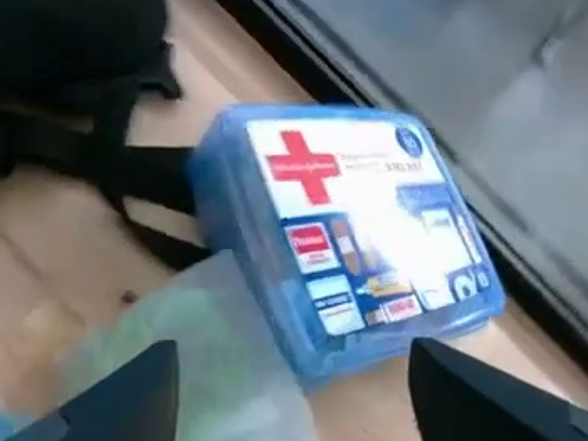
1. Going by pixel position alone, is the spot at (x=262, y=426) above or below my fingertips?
below
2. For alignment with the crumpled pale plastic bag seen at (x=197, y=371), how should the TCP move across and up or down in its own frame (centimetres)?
3.2 cm left, 6.4 cm down
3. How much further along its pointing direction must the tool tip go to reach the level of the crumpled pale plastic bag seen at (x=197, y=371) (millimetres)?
104 mm
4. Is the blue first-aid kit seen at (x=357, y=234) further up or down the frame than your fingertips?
up
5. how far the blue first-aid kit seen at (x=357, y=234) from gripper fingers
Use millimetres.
156 mm
